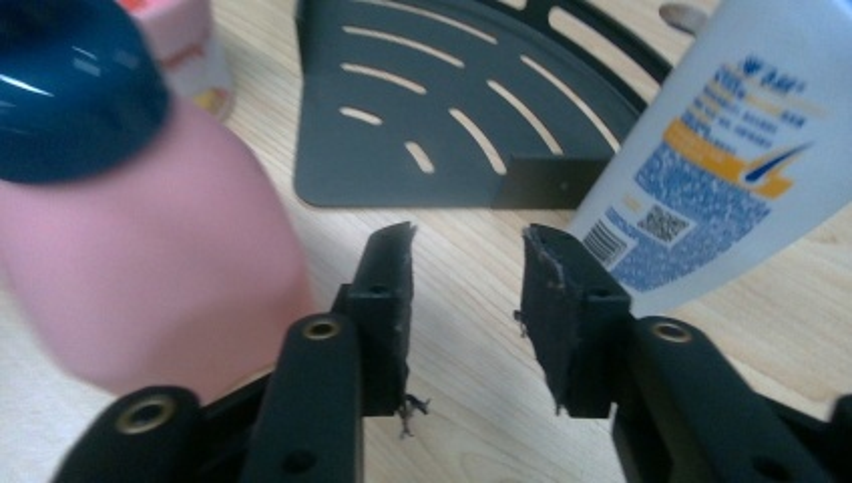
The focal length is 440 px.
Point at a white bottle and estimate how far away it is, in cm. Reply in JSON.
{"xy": [726, 178], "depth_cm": 12.3}
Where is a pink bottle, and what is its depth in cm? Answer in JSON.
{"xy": [151, 258], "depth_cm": 10.0}
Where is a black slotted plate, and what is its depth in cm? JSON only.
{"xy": [433, 73], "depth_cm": 28.3}
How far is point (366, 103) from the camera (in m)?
0.261
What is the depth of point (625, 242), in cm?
16.3
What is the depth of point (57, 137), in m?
0.079
